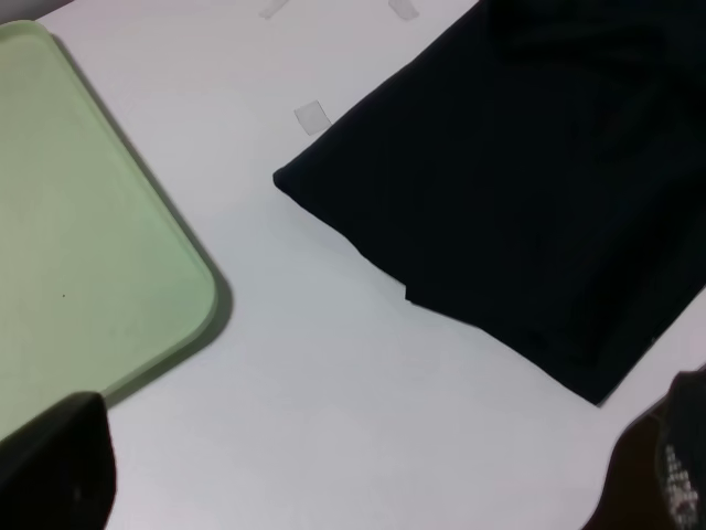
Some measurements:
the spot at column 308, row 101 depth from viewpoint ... 19 in
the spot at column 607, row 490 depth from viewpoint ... 13 in
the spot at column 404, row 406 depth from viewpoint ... 14 in
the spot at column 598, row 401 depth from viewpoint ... 14 in
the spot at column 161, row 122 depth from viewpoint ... 19 in
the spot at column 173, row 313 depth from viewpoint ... 16 in
